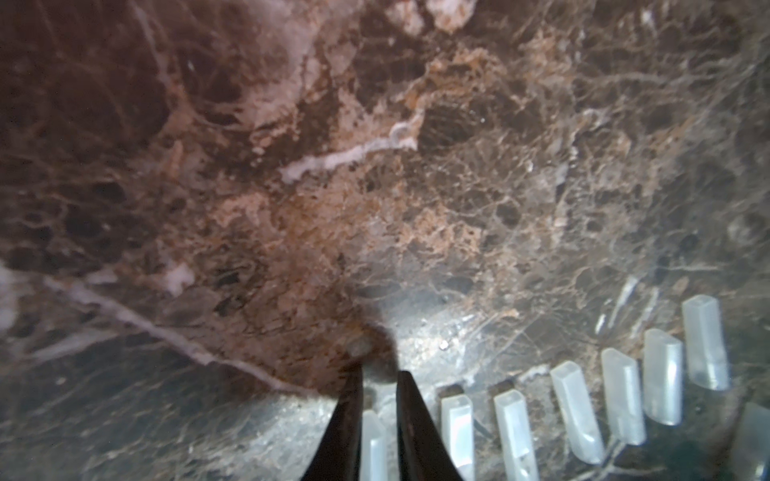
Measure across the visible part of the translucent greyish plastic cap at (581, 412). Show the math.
Actual size ≈ 1.3 cm
Edges: (563, 418), (592, 409)
Apparent size = √((592 − 563)² + (418 − 409)²) = 30 px
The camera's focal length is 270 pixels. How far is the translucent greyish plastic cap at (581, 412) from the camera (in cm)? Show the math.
Depth = focal length × actual size / apparent size = 270 × 1.3 / 30 = 11.7 cm
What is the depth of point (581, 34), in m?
0.09
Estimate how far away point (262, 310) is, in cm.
8.5
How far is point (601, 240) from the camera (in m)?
0.11
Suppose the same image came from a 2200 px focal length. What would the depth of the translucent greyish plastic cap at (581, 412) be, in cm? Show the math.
Depth = focal length × actual size / apparent size = 2200 × 1.3 / 30 = 95.3 cm
